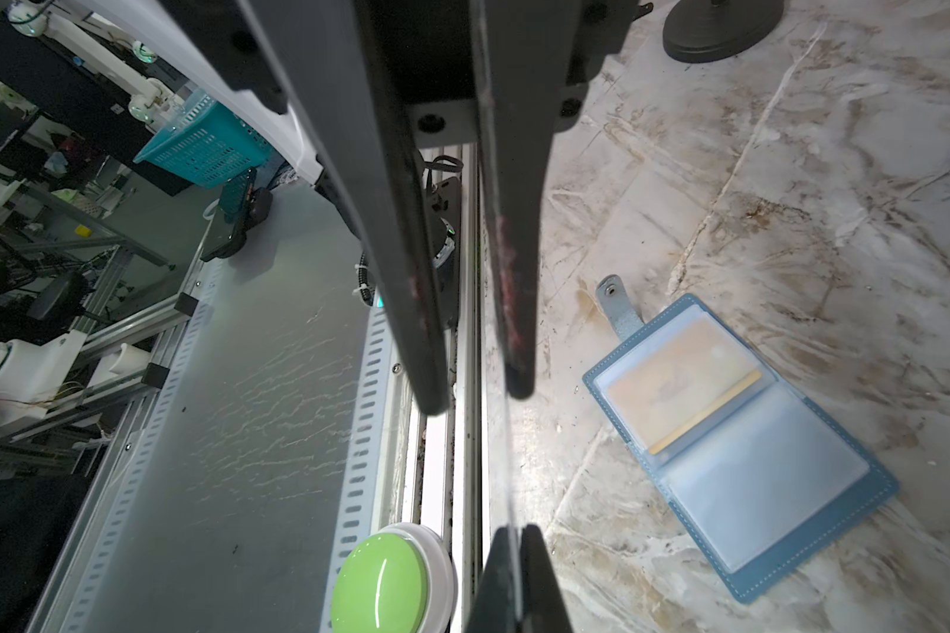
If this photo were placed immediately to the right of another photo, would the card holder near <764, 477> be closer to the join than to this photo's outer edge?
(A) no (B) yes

A

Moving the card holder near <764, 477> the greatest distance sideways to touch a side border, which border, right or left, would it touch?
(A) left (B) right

A

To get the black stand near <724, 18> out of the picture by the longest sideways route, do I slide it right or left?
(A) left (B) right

A

